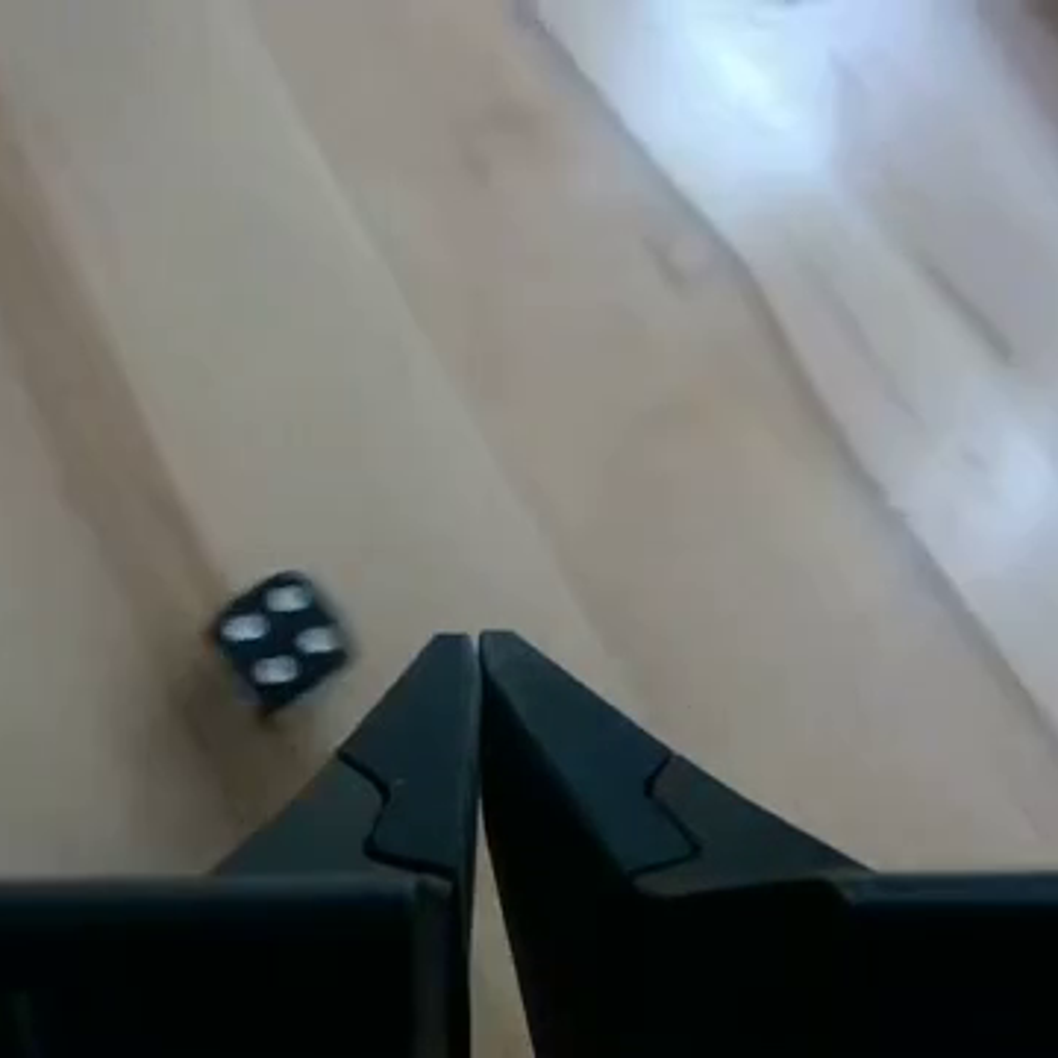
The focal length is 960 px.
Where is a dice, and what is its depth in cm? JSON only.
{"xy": [280, 636], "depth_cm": 11.5}
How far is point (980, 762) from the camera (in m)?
0.135
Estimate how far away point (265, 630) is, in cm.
11.5
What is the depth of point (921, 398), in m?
0.157
